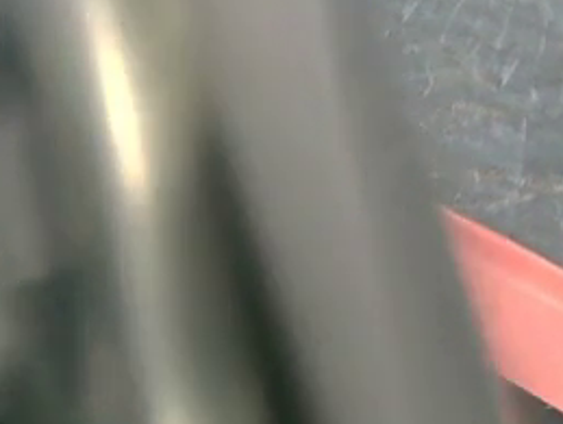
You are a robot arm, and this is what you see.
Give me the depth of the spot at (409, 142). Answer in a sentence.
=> The depth is 12.9 inches.
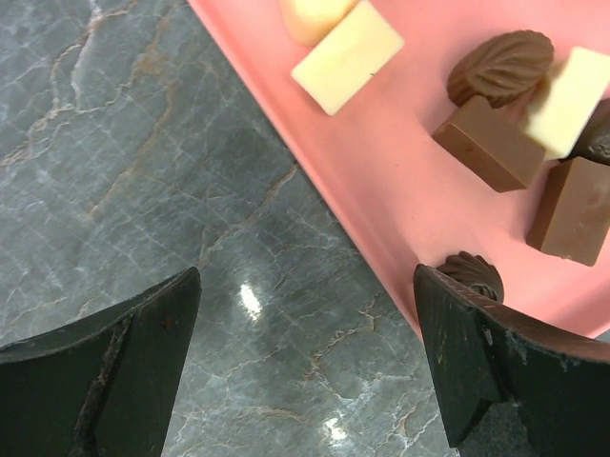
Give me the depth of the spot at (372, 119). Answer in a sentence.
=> The depth is 5.8 inches.
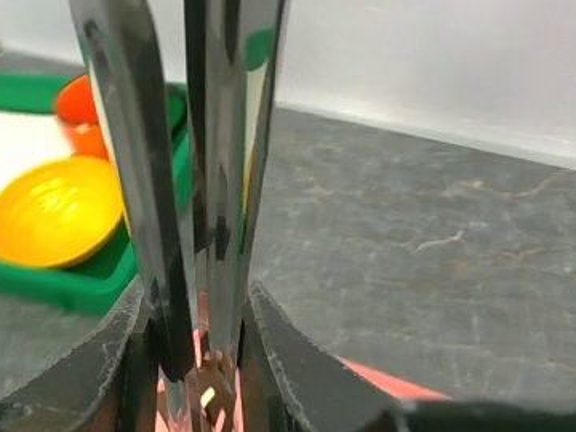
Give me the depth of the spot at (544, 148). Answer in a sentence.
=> The depth is 23.4 inches.
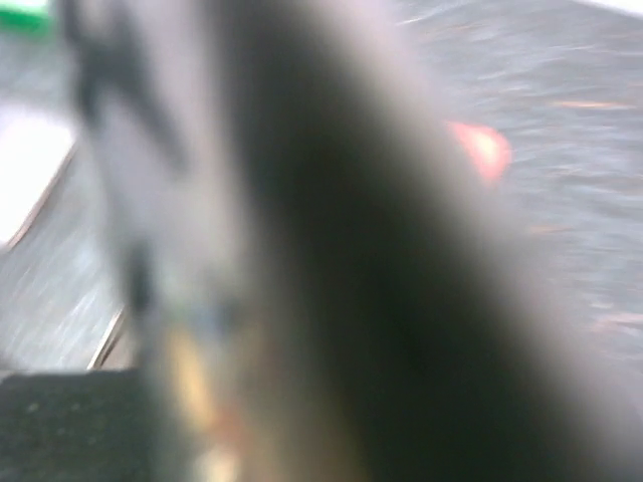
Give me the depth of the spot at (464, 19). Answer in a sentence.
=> The depth is 19.6 inches.
